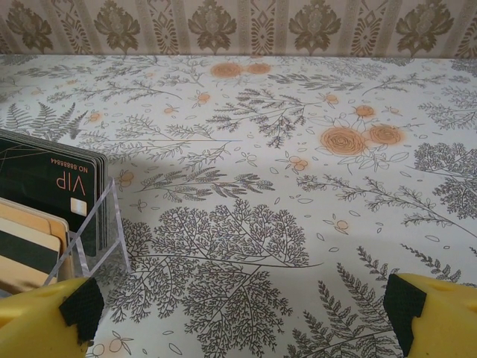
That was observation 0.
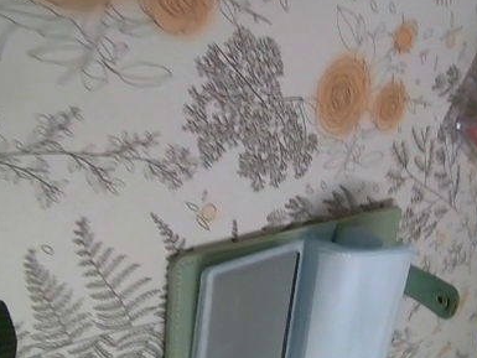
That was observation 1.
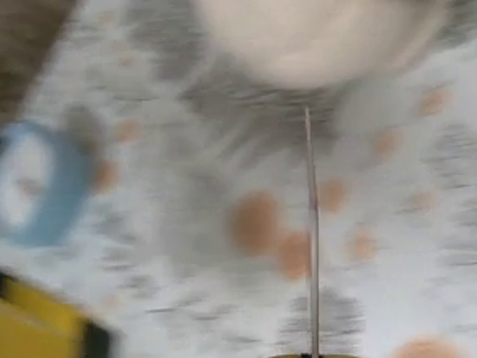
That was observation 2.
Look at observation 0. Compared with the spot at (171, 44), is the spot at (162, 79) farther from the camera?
no
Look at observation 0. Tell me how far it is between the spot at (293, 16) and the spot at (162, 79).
7.6 inches
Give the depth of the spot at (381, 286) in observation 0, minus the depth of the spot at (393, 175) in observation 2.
-6.6 inches
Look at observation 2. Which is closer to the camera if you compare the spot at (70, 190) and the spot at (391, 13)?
the spot at (391, 13)
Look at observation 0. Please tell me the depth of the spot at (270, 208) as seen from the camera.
8.5 inches
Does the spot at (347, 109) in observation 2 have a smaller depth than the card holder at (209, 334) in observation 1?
no
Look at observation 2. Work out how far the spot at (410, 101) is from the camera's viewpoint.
13.6 inches
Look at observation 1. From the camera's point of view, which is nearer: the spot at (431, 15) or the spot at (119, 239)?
the spot at (119, 239)
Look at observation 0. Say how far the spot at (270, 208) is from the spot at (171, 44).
13.0 inches
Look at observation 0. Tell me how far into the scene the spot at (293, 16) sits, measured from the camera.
15.1 inches
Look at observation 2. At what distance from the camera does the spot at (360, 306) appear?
13.1 inches
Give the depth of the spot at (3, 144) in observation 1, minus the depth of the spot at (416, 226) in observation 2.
-6.8 inches
